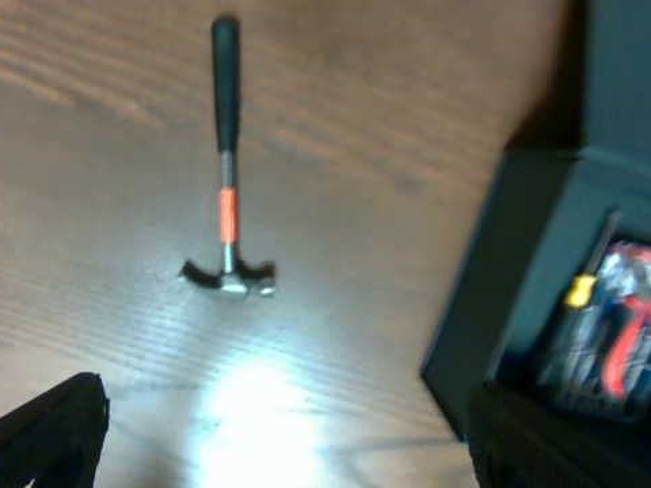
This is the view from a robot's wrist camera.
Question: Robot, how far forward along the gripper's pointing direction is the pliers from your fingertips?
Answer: 19.2 centimeters

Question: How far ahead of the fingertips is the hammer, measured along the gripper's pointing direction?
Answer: 19.9 centimeters

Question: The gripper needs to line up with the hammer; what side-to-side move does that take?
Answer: 3.5 centimeters to the left

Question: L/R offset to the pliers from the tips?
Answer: 25.6 centimeters to the right

